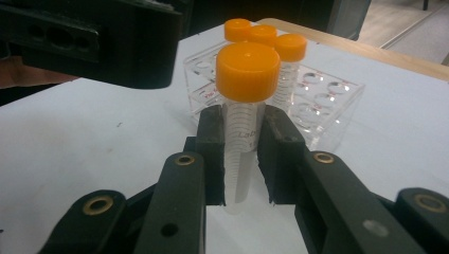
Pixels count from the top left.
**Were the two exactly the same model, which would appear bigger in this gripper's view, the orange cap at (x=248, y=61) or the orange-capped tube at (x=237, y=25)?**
The orange cap.

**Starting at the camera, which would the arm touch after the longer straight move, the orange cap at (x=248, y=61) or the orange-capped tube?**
The orange-capped tube.

